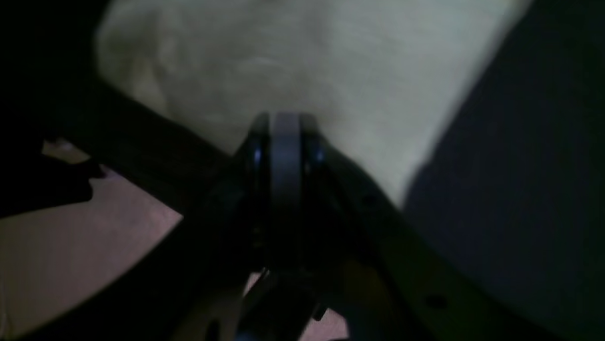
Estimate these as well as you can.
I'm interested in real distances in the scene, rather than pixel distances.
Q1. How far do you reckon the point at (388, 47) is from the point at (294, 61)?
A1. ~5.2 cm

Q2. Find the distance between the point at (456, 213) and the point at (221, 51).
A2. ~16.4 cm

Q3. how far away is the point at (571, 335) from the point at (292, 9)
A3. ~23.0 cm

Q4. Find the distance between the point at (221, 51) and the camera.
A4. ~22.0 cm

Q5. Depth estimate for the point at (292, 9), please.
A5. ~20.6 cm

